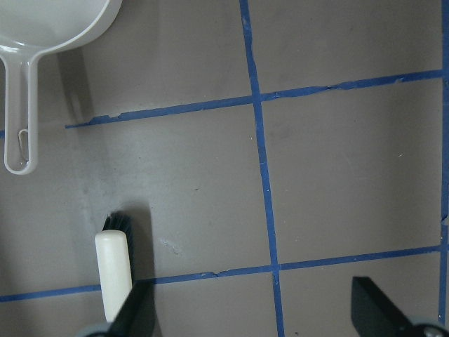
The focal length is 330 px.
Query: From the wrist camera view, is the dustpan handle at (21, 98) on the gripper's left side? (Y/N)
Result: Y
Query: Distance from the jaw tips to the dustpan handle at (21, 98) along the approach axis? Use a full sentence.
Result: The forward distance from the fingertips along the approach axis to the dustpan handle at (21, 98) is 8.0 in.
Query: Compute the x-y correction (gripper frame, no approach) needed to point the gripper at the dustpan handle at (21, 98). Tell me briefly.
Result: Move 9.2 in left and 4.4 in up.
